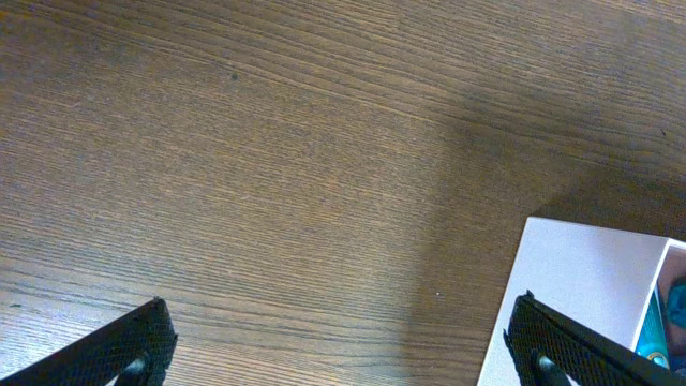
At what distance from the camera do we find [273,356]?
0.736 ft

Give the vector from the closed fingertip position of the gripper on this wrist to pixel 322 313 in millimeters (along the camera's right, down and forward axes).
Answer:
(-13, 44, 131)

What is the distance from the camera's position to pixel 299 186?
0.730 ft

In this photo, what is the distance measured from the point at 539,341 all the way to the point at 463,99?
0.179m

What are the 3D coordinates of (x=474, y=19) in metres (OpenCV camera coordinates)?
(0.086, -0.115, 0.228)

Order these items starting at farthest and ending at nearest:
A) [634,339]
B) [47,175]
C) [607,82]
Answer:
[607,82], [47,175], [634,339]

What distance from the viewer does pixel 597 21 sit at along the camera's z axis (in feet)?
0.766

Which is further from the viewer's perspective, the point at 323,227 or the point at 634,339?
the point at 323,227

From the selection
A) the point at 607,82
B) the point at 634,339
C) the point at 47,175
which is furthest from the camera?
the point at 607,82

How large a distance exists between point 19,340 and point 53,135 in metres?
0.128

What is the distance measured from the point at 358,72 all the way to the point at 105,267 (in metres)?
0.201

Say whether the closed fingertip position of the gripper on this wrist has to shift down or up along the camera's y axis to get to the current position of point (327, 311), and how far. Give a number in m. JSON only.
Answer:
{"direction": "down", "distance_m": 0.042}

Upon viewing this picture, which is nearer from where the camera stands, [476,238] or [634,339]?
[634,339]

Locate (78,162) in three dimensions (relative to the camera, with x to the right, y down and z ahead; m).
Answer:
(-0.164, -0.020, 0.213)

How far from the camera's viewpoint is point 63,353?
2.58 inches

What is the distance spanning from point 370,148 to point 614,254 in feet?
0.457

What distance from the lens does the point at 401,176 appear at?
227 mm

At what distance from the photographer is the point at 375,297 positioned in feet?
0.748

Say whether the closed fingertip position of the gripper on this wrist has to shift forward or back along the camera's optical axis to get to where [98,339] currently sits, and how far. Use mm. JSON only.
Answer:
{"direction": "back", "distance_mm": 25}

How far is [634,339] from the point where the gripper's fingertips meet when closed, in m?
0.132

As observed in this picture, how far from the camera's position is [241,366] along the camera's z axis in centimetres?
22.3

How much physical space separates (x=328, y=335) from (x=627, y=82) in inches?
10.45

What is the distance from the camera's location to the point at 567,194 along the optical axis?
23.5cm

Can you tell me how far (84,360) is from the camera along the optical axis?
0.064 m

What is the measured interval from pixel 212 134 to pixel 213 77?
0.117 feet

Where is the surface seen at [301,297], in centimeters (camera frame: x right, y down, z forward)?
(-2.7, 6.7, 22.4)
